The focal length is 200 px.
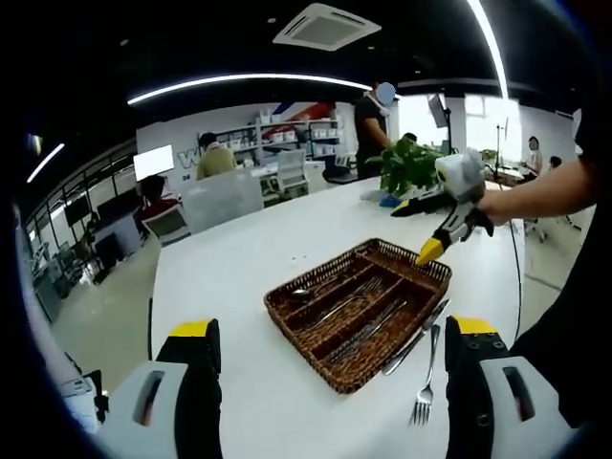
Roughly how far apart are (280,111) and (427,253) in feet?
19.332

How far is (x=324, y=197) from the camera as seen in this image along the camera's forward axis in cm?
118.5

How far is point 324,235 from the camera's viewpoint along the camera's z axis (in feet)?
2.382

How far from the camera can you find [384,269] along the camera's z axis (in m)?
0.440

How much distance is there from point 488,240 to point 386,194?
0.560 metres

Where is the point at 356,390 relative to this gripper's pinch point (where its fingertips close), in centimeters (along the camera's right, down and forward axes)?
(5.2, 18.5, 11.1)

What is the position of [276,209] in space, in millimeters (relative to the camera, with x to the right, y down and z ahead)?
(-251, -135, 1057)

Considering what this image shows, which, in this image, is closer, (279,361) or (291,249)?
(279,361)

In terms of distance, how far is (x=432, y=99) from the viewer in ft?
5.211

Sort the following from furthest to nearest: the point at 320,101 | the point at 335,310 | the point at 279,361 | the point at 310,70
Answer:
the point at 320,101 → the point at 310,70 → the point at 335,310 → the point at 279,361

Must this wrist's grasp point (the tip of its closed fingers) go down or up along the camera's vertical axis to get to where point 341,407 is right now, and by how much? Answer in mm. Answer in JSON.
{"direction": "down", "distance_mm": 200}

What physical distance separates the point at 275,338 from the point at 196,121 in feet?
18.519

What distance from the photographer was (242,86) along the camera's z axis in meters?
3.659

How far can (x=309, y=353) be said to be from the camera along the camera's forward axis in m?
0.264

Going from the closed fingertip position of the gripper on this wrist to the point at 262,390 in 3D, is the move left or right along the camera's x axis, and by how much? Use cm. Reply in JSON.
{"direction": "left", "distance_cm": 9.5}

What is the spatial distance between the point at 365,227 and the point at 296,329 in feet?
1.640

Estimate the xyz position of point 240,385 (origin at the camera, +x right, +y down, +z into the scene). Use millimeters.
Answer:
(-139, 251, 244)

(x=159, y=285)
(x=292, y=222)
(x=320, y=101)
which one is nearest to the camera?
(x=159, y=285)

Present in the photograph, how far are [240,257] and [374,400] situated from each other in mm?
573

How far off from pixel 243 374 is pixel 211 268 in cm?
41.8

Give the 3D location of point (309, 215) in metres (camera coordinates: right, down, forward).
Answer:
(-0.066, -0.089, 0.926)

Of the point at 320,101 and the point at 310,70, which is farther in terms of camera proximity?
the point at 320,101

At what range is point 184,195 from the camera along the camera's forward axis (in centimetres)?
89.9

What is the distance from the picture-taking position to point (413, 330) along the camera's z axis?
11.99 inches

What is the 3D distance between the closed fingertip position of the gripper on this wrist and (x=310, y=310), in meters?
0.264

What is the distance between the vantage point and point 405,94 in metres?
4.392

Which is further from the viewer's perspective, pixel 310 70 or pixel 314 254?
pixel 310 70
